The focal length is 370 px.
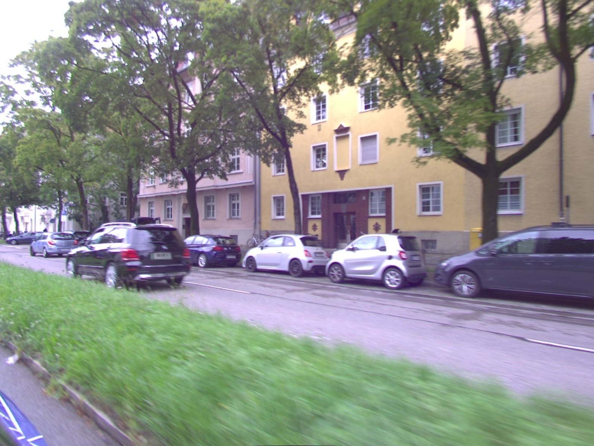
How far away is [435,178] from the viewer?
752 inches

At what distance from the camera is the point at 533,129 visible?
16.3 m

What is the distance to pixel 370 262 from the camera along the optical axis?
1055 centimetres

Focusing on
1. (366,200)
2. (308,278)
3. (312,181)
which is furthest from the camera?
(312,181)

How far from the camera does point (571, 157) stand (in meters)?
15.4

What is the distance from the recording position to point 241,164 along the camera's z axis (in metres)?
29.3

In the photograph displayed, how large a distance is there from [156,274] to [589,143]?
17.1m

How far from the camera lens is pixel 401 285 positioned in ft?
32.6

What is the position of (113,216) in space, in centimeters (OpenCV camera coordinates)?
(-2583, -88, 5218)

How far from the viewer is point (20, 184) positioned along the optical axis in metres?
37.4

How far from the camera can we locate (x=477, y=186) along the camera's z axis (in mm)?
17823

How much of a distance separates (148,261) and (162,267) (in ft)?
1.10

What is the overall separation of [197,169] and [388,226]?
38.6 ft

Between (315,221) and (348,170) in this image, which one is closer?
(348,170)

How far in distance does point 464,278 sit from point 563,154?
10559 mm

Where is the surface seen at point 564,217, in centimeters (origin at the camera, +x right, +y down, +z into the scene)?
(1119, -21, 1548)

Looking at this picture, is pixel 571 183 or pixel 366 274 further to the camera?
pixel 571 183

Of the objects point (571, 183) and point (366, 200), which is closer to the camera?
point (571, 183)

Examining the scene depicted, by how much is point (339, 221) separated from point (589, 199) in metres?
12.9

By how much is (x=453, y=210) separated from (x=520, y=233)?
10621 mm

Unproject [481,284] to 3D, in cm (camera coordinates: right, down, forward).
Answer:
(437, 142, 877)

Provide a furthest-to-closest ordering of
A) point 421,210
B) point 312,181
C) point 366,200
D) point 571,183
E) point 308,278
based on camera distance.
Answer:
point 312,181
point 366,200
point 421,210
point 571,183
point 308,278

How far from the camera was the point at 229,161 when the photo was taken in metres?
25.0
